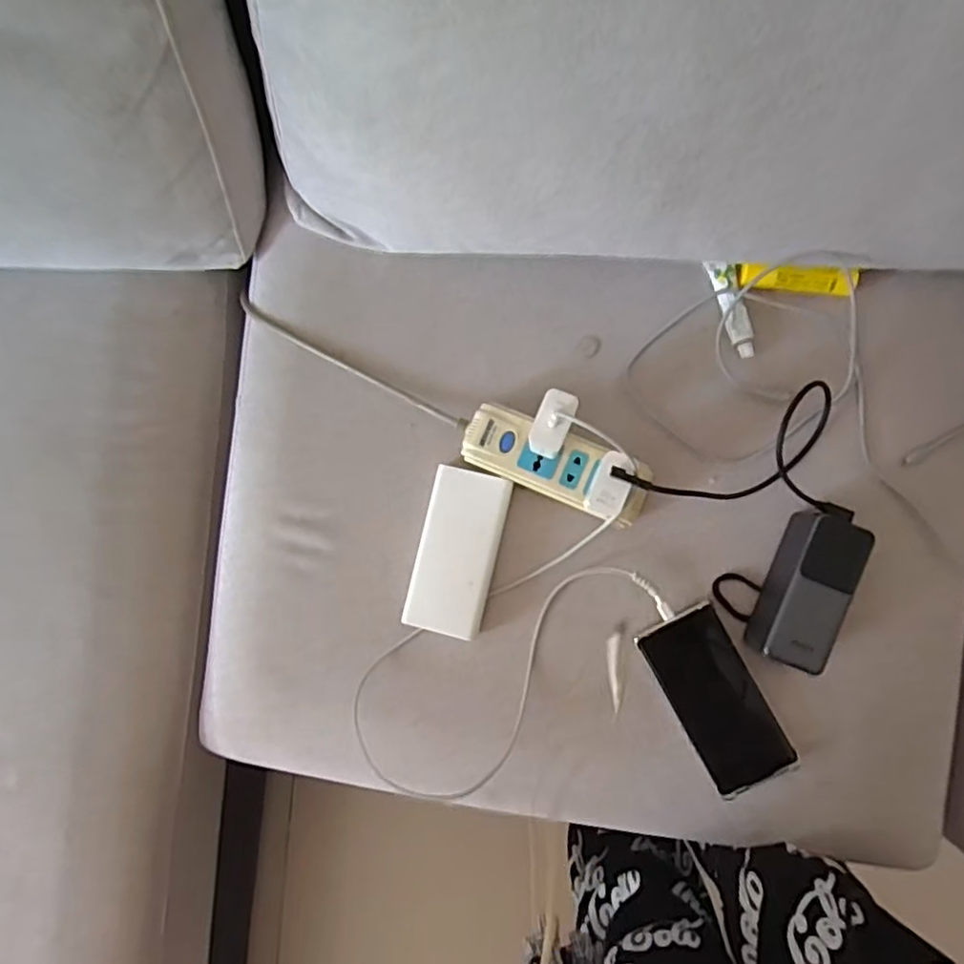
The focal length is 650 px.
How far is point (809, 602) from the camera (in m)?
0.53
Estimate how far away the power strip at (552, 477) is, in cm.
59.0
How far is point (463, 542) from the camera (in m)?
0.59
